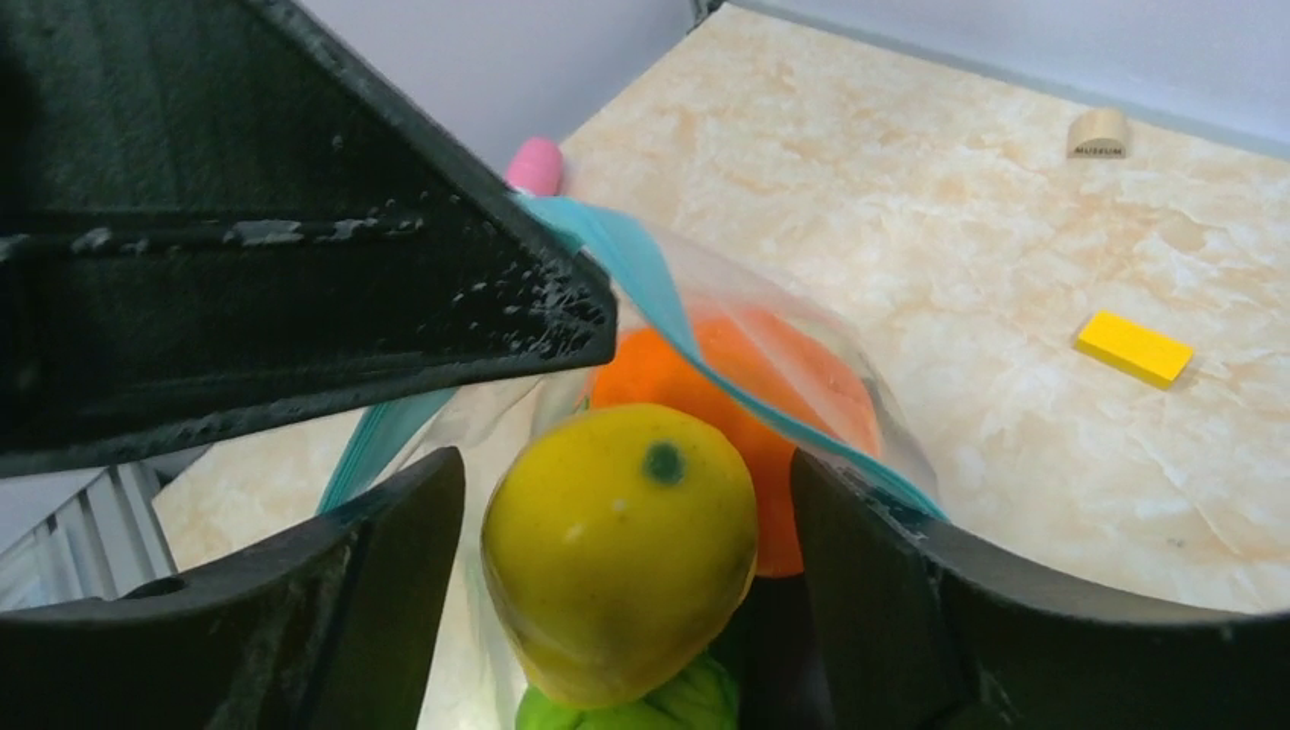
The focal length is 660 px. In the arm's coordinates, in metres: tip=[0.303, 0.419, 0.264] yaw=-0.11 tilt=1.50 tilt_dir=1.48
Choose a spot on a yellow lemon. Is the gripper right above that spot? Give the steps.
Yellow lemon: pixel (619, 517)
Going straight down, the gripper lands at: (627, 460)
Offset right in the image ≈ 0.005 m
Offset up in the image ≈ -0.023 m
Image right, in the arm's axes = (cos(yaw), sin(yaw)) = (cos(-0.11), sin(-0.11)) = (0.994, -0.110)
Image up, in the arm's axes = (-sin(yaw), cos(yaw)) = (0.110, 0.994)
Move = offset right × image right + offset up × image up = 0.005 × (0.994, -0.110) + (-0.023) × (0.110, 0.994) = (0.002, -0.023) m
New position = tip + move = (0.303, 0.419) + (0.002, -0.023) = (0.305, 0.396) m
Length of the move = √(0.002² + (-0.023)²) = 0.023 m
Lined up (within 0.02 m)? 0.023 ≥ 0.02, so no
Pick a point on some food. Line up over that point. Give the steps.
Food: pixel (647, 376)
Going straight down, the gripper lands at: (627, 460)
Offset right in the image ≈ 0.002 m
Offset up in the image ≈ 0.028 m
Image right, in the arm's axes = (cos(yaw), sin(yaw)) = (cos(-0.11), sin(-0.11)) = (0.994, -0.110)
Image up, in the arm's axes = (-sin(yaw), cos(yaw)) = (0.110, 0.994)
Move = offset right × image right + offset up × image up = 0.002 × (0.994, -0.110) + 0.028 × (0.110, 0.994) = (0.005, 0.028) m
New position = tip + move = (0.303, 0.419) + (0.005, 0.028) = (0.308, 0.447) m
Length of the move = √(0.005² + 0.028²) = 0.028 m
Lined up to begin with (within 0.02 m)? 0.028 ≥ 0.02, so no
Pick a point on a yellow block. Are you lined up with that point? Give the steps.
Yellow block: pixel (1112, 341)
Going straight down, the gripper lands at: (627, 460)
Offset right in the image ≈ 0.218 m
Offset up in the image ≈ 0.156 m
Image right, in the arm's axes = (cos(yaw), sin(yaw)) = (cos(-0.11), sin(-0.11)) = (0.994, -0.110)
Image up, in the arm's axes = (-sin(yaw), cos(yaw)) = (0.110, 0.994)
Move = offset right × image right + offset up × image up = 0.218 × (0.994, -0.110) + 0.156 × (0.110, 0.994) = (0.234, 0.131) m
New position = tip + move = (0.303, 0.419) + (0.234, 0.131) = (0.537, 0.550) m
Length of the move = √(0.234² + 0.131²) = 0.268 m
Lined up (within 0.02 m)? 0.268 ≥ 0.02, so no
